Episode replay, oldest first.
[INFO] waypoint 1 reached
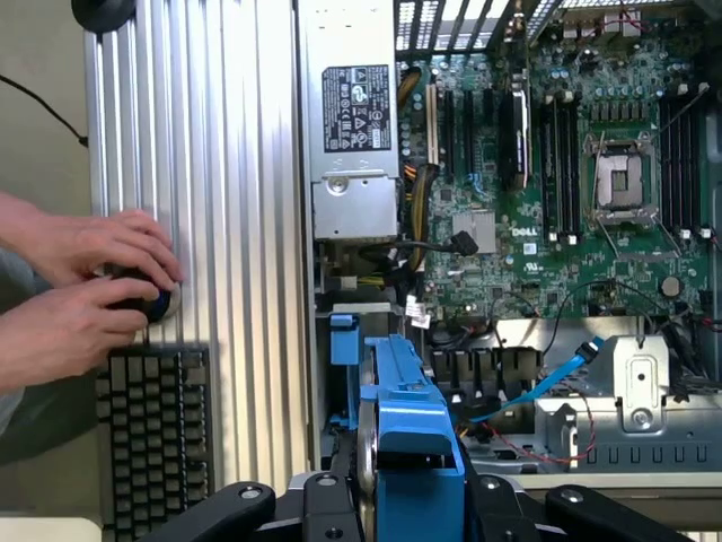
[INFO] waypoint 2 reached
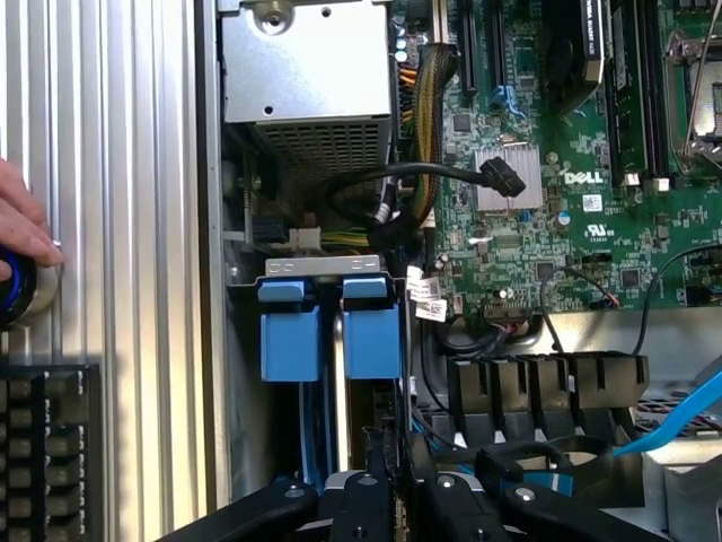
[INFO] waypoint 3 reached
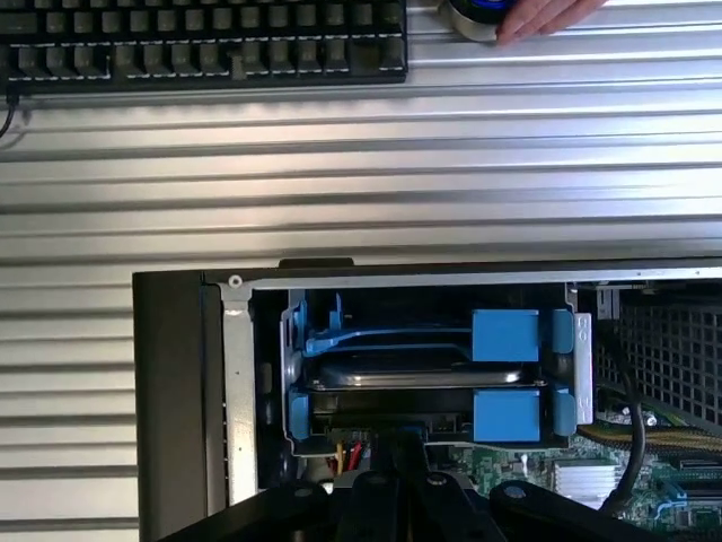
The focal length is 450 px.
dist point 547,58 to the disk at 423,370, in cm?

Approx. 28.2 centimeters.

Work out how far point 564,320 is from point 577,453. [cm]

Approx. 19.3 centimeters.

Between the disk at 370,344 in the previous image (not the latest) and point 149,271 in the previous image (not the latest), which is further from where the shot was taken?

Point 149,271 in the previous image (not the latest).

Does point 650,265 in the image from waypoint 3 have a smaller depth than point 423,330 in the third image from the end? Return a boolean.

True

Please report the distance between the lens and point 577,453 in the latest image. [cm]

Approx. 31.2 centimeters.

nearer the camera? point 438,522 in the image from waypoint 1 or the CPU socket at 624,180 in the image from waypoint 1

Point 438,522 in the image from waypoint 1.

